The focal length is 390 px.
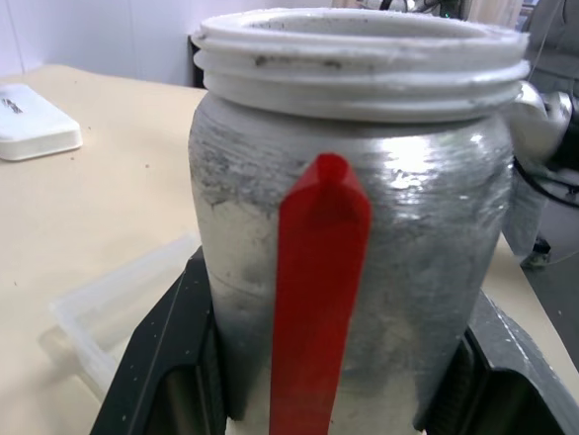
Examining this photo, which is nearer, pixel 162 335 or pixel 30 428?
pixel 162 335

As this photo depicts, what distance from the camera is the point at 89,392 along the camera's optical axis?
0.19 m

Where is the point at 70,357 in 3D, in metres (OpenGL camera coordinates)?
(-0.118, -0.075, -0.206)

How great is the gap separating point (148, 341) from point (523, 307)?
289 millimetres

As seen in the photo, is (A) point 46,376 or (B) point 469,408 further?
(A) point 46,376

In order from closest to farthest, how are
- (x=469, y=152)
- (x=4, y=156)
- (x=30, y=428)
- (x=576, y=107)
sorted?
1. (x=469, y=152)
2. (x=30, y=428)
3. (x=576, y=107)
4. (x=4, y=156)

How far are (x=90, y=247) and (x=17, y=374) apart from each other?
0.11 meters

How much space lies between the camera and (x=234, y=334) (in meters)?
0.06

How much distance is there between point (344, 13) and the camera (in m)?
0.07

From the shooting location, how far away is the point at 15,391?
188mm

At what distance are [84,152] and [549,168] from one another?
45.5 centimetres

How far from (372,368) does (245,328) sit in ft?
0.06

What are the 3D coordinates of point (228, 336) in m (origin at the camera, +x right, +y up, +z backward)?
(-0.010, -0.019, -0.062)

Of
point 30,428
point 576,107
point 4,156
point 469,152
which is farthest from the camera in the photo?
point 4,156

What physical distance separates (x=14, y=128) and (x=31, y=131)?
2.2 cm

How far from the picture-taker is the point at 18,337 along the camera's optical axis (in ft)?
0.70

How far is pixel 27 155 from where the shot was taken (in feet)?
1.30

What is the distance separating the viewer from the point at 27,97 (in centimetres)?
49.2

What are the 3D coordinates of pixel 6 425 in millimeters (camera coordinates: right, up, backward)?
(-130, -96, -174)

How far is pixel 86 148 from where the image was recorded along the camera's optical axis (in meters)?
0.43

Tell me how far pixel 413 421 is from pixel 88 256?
0.890ft

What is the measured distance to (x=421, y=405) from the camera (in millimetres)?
65

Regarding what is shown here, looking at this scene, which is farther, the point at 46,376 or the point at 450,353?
the point at 46,376
